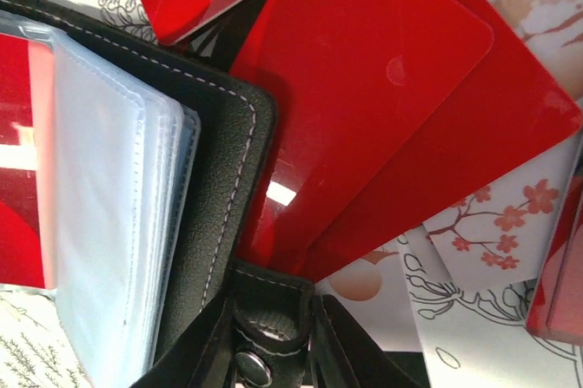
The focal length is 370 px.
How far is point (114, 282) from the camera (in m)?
0.092
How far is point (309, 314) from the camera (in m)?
0.084
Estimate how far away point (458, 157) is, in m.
0.068
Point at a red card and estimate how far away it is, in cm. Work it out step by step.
Location: (365, 45)
Opposite edges: (246, 39), (387, 161)
Apparent span = √((387 - 246)² + (161 - 39)²) = 186 px
Actual span ≈ 3.7 cm
Depth = focal length · actual span / apparent span = 370 · 3.7 / 186 = 7.4 cm
